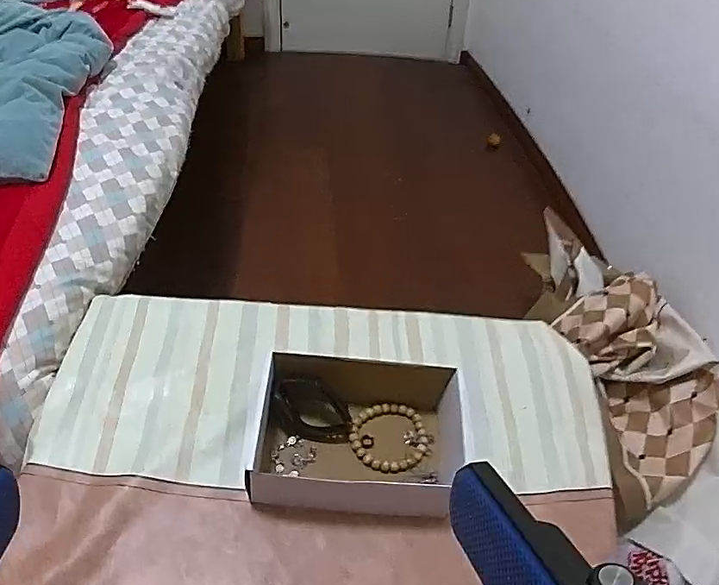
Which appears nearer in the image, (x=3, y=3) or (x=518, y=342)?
(x=518, y=342)

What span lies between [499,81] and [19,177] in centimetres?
188.4

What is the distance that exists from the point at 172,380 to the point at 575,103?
1437 mm

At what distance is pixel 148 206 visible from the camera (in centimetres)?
71.8

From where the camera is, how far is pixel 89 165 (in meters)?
0.697

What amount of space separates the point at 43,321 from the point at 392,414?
15.05 inches

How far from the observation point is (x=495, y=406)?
1.750 feet

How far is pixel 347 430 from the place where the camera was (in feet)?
1.600

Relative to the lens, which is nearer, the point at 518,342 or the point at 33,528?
the point at 33,528

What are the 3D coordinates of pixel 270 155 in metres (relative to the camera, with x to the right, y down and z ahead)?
(-0.269, -0.430, 1.607)

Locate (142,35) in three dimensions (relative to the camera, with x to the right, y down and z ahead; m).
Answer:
(-0.492, -0.634, 1.097)

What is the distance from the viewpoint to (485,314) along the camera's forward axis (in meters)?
1.259

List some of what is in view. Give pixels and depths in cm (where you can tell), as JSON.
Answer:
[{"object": "white cardboard box", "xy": [349, 494], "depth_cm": 40.3}, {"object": "dark band", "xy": [310, 404]}, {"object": "striped cloth", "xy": [159, 382], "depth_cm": 49.5}, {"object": "wooden bead bracelet", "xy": [388, 438]}]

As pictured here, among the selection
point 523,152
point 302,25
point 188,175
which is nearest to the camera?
point 188,175

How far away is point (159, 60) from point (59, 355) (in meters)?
0.763

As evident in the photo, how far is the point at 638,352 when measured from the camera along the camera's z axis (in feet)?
2.826

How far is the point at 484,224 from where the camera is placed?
4.912 ft

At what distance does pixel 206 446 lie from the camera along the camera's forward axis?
1.497 feet
